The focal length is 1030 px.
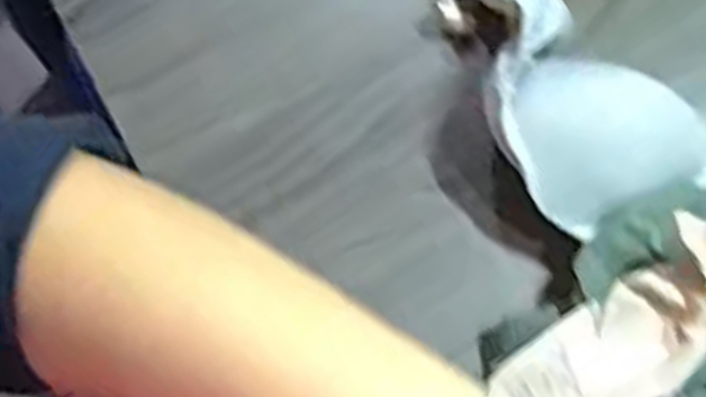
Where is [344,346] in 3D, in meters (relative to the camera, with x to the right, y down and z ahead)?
(-0.002, 0.042, 0.295)

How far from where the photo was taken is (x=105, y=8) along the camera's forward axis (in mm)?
702

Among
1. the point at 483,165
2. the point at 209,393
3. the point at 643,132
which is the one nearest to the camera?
the point at 209,393

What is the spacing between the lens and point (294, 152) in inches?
26.04

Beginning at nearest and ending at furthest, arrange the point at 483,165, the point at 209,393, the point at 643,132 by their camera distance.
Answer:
1. the point at 209,393
2. the point at 643,132
3. the point at 483,165

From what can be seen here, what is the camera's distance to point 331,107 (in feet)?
2.195

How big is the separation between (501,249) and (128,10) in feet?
0.973

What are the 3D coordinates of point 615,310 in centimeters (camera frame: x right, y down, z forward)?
(14.0, 6.0, 54.2)

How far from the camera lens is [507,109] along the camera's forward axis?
0.579m

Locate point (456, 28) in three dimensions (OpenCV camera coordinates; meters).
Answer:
(0.067, -0.110, 0.659)

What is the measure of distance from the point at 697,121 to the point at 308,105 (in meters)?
0.245

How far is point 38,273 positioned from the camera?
0.988ft

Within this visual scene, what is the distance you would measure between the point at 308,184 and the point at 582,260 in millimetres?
182

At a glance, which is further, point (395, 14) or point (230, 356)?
point (395, 14)

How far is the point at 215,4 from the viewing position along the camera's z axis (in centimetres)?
69.4

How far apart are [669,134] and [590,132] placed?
0.047m

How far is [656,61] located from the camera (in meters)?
0.661

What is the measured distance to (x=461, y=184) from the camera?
0.648 metres

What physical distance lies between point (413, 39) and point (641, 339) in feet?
0.840

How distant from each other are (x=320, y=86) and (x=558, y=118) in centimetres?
17.0

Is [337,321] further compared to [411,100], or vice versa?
[411,100]

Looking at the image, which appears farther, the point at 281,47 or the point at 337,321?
the point at 281,47

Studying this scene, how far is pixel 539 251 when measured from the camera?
63.6 centimetres
